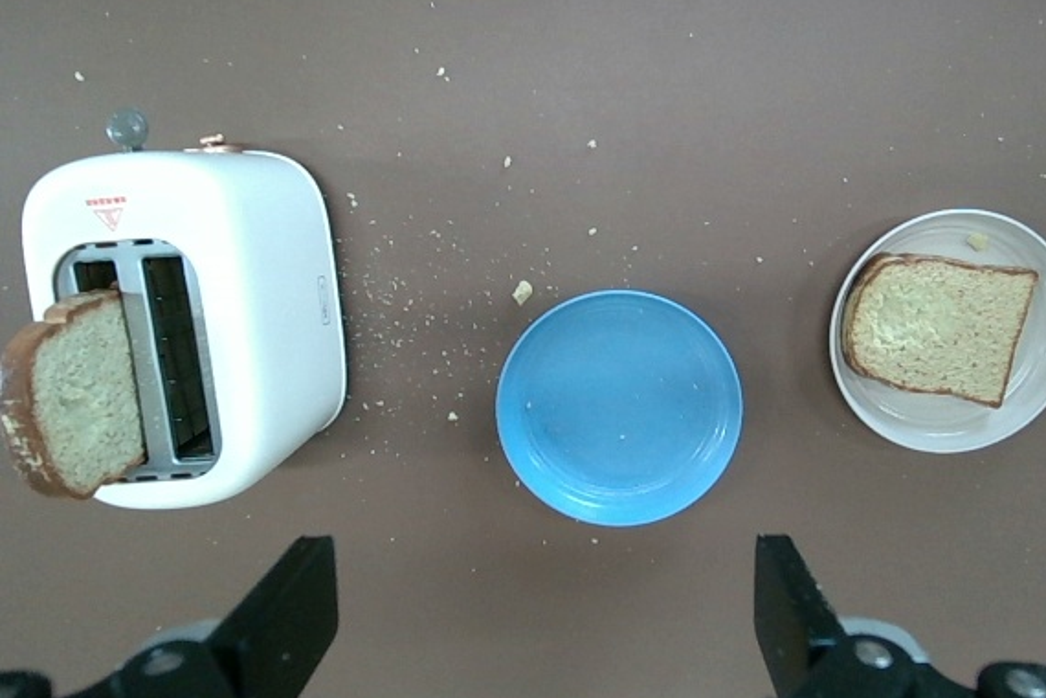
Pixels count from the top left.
Splitting the image down the middle, would the right piece hold more or less of the toaster than the left piece? -> Less
If the camera pans steadily, which direction, left or right, makes the toaster drop out of view soonest? -> Right
